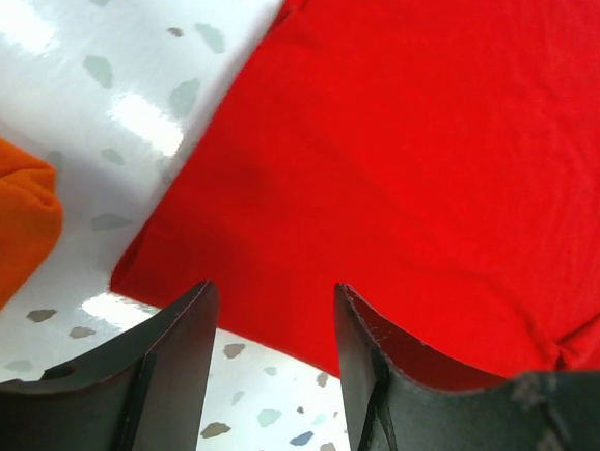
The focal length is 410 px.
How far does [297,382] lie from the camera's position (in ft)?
0.743

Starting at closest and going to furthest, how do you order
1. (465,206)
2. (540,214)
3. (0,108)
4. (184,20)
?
(0,108)
(184,20)
(465,206)
(540,214)

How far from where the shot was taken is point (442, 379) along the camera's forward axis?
0.216 feet

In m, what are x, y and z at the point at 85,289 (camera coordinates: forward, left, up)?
(0.155, 0.083, -0.025)

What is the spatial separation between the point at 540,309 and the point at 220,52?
1.138 ft

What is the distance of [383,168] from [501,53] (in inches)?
4.46

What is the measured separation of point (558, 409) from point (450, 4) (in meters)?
0.235

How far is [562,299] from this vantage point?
0.378 metres

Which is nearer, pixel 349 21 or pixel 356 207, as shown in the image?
pixel 349 21

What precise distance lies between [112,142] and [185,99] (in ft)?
0.106

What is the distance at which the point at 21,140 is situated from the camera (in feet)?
0.435

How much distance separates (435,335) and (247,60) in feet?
0.717

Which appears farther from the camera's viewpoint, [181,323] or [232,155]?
[232,155]

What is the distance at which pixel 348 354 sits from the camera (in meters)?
0.110

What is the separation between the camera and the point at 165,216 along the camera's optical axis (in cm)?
16.4

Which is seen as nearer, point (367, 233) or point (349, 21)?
point (349, 21)

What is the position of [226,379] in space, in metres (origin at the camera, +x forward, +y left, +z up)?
(0.200, 0.036, -0.077)

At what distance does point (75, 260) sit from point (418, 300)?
20.1cm

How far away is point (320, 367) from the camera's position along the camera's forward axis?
0.231 meters

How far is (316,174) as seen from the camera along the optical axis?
197 millimetres

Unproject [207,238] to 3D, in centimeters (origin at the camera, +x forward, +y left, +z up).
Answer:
(17.6, 4.0, -0.6)

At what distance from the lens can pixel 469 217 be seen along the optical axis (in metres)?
0.271

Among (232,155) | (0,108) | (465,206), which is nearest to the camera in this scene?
(0,108)
